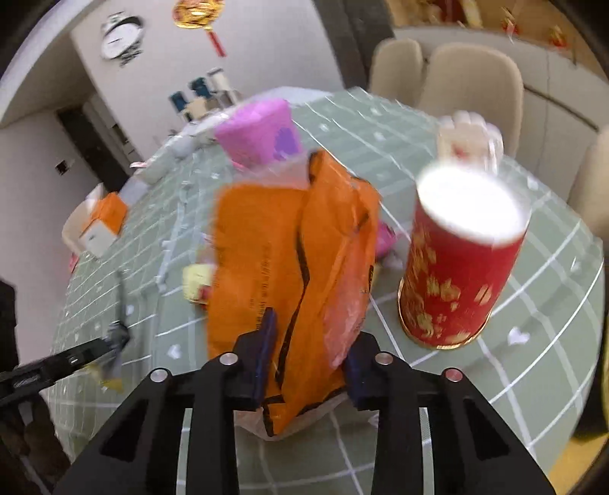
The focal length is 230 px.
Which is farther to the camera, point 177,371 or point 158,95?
point 158,95

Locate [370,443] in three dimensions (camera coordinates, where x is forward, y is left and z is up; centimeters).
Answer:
(9.6, -3.6, -10.4)

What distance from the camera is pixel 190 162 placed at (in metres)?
0.470

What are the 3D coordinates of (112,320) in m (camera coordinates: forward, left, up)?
(0.236, 0.269, -0.089)

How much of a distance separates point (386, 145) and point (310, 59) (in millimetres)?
1846

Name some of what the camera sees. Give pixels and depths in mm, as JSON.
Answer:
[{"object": "orange plastic bag", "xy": [286, 248], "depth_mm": 106}, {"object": "red paper cup", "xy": [456, 267], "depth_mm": 74}]

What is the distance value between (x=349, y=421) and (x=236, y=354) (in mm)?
80

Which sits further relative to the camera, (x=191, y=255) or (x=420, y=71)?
(x=420, y=71)

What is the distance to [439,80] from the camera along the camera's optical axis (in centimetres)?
54.6

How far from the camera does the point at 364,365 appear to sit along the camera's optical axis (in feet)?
0.249

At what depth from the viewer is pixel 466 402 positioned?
51 millimetres

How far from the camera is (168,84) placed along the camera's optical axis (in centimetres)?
120.1

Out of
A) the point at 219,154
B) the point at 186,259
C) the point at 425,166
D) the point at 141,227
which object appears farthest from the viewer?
the point at 219,154

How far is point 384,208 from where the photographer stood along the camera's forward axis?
199 mm

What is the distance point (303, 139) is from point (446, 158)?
0.811 ft

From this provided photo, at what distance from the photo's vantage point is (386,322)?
0.139m

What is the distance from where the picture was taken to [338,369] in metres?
0.083

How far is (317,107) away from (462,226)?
49.1 cm
